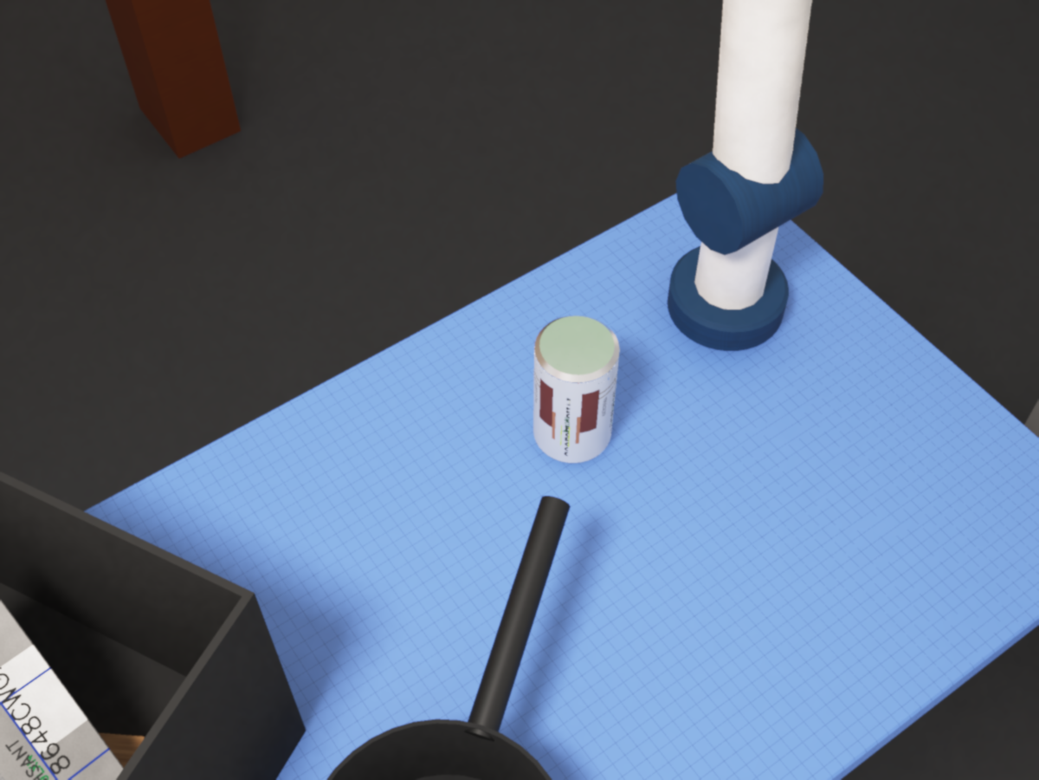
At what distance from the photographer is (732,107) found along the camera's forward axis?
0.949m

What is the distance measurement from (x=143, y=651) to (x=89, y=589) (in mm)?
84

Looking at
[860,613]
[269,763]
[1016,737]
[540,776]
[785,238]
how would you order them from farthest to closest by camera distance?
[1016,737] > [785,238] > [860,613] > [269,763] > [540,776]

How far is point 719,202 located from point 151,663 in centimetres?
56.3

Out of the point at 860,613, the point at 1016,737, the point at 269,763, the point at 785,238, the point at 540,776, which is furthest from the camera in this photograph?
the point at 1016,737

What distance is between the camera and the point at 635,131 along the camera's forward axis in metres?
2.606

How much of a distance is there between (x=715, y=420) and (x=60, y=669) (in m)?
0.561

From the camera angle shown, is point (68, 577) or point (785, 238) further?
point (785, 238)

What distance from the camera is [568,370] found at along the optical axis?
0.966 meters

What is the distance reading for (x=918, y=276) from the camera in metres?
2.372

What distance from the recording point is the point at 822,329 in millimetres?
1144

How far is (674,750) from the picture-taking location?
917mm

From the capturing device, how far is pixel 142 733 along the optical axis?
0.922 meters

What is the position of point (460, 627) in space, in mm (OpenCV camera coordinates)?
(-46, 183, 974)

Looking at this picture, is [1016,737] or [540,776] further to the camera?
[1016,737]

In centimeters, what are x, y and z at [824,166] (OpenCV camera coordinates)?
(61.3, -44.7, 254.4)

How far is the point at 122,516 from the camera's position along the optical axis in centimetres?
103.3

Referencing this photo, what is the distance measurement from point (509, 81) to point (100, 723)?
2.005 metres

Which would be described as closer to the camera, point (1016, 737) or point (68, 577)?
point (68, 577)

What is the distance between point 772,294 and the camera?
3.686 feet

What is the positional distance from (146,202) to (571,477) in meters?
1.692

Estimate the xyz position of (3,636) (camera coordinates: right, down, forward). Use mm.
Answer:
(-331, 158, 813)

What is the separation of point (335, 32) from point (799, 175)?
1992 mm
